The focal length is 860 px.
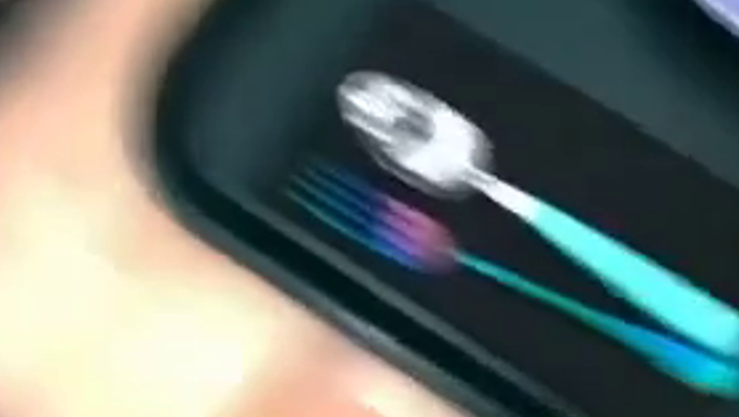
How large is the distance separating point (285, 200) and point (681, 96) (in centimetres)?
19.0

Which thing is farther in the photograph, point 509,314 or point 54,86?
point 54,86

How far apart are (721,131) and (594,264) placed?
9.0cm

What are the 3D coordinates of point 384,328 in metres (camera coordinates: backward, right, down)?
(-0.369, 0.007, 0.051)

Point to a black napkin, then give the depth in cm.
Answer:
(525, 147), 39.3 cm

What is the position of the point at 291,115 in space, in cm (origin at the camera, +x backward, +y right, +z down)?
(-41.7, -3.4, -4.2)

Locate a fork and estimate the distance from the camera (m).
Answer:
[442,250], 0.385 m

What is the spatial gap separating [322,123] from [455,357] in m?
0.125

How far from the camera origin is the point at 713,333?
13.90 inches

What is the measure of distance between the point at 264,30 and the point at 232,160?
6.6cm

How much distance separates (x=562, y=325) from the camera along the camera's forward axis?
367 millimetres

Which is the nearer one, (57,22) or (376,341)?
(376,341)

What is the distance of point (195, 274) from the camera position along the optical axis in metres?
0.405

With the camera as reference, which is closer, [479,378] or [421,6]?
[479,378]

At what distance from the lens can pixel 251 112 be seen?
42.1 cm

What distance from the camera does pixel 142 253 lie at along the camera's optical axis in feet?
1.351

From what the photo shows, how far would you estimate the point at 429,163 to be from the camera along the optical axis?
39.7 cm

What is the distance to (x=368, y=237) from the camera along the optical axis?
393mm

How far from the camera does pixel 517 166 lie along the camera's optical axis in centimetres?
39.1
